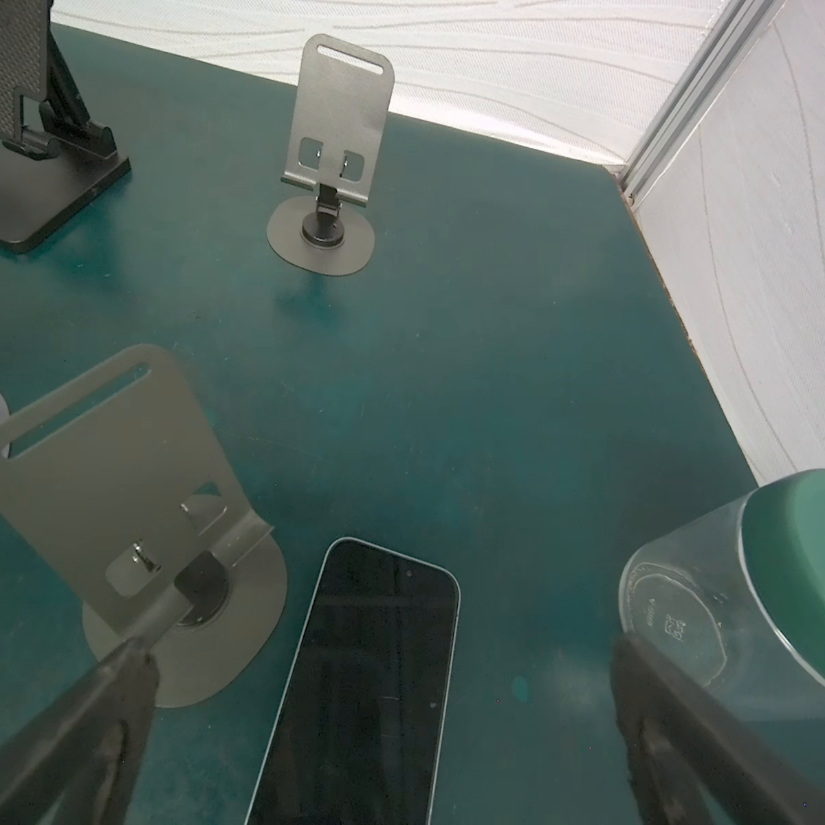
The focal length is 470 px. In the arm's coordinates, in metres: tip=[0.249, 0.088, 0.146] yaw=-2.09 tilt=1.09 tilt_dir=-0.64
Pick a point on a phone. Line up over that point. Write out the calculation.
Phone: pixel (350, 763)
Spot straight below the gripper: (310, 708)
Offset right in the picture ≈ 0.018 m
Offset up in the picture ≈ -0.019 m
Picture right, in the arm's axes = (cos(yaw), sin(yaw)) = (cos(-2.09), sin(-2.09)) = (-0.496, -0.868)
Picture up, in the arm's axes = (-sin(yaw), cos(yaw)) = (0.868, -0.496)
Move = offset right × picture right + offset up × picture up = 0.018 × (-0.496, -0.868) + (-0.019) × (0.868, -0.496) = (-0.025, -0.006) m
New position = tip + move = (0.249, 0.088) + (-0.025, -0.006) = (0.224, 0.082) m
Distance to move = √((-0.025)² + (-0.006)²) = 0.026 m
Lined up already (within 0.02 m)? 0.026 ≥ 0.02, so no
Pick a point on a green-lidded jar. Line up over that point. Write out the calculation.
Green-lidded jar: pixel (808, 599)
Spot straight below the gripper: (310, 708)
Offset right in the picture ≈ 0.166 m
Offset up in the picture ≈ 0.024 m
Picture right, in the arm's axes = (cos(yaw), sin(yaw)) = (cos(-2.09), sin(-2.09)) = (-0.496, -0.868)
Picture up, in the arm's axes = (-sin(yaw), cos(yaw)) = (0.868, -0.496)
Move = offset right × picture right + offset up × picture up = 0.166 × (-0.496, -0.868) + 0.024 × (0.868, -0.496) = (-0.062, -0.156) m
New position = tip + move = (0.249, 0.088) + (-0.062, -0.156) = (0.187, -0.068) m
Distance to move = √((-0.062)² + (-0.156)²) = 0.168 m
Lined up already (within 0.02 m)? 0.168 ≥ 0.02, so no
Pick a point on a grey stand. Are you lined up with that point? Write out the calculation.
Grey stand: pixel (121, 496)
Spot straight below the gripper: (310, 708)
Offset right in the picture ≈ -0.071 m
Offset up in the picture ≈ 0.047 m
Picture right, in the arm's axes = (cos(yaw), sin(yaw)) = (cos(-2.09), sin(-2.09)) = (-0.496, -0.868)
Picture up, in the arm's axes = (-sin(yaw), cos(yaw)) = (0.868, -0.496)
Move = offset right × picture right + offset up × picture up = -0.071 × (-0.496, -0.868) + 0.047 × (0.868, -0.496) = (0.076, 0.038) m
New position = tip + move = (0.249, 0.088) + (0.076, 0.038) = (0.325, 0.126) m
Distance to move = √(0.076² + 0.038²) = 0.085 m
Lined up (within 0.02 m)? 0.085 ≥ 0.02, so no
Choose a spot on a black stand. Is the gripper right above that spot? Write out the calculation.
Black stand: pixel (15, 193)
Spot straight below the gripper: (310, 708)
Offset right in the picture ≈ -0.217 m
Offset up in the picture ≈ 0.271 m
Picture right, in the arm's axes = (cos(yaw), sin(yaw)) = (cos(-2.09), sin(-2.09)) = (-0.496, -0.868)
Picture up, in the arm's axes = (-sin(yaw), cos(yaw)) = (0.868, -0.496)
Move = offset right × picture right + offset up × picture up = -0.217 × (-0.496, -0.868) + 0.271 × (0.868, -0.496) = (0.343, 0.054) m
New position = tip + move = (0.249, 0.088) + (0.343, 0.054) = (0.592, 0.142) m
Distance to move = √(0.343² + 0.054²) = 0.347 m
Lined up (within 0.02 m)? 0.347 ≥ 0.02, so no
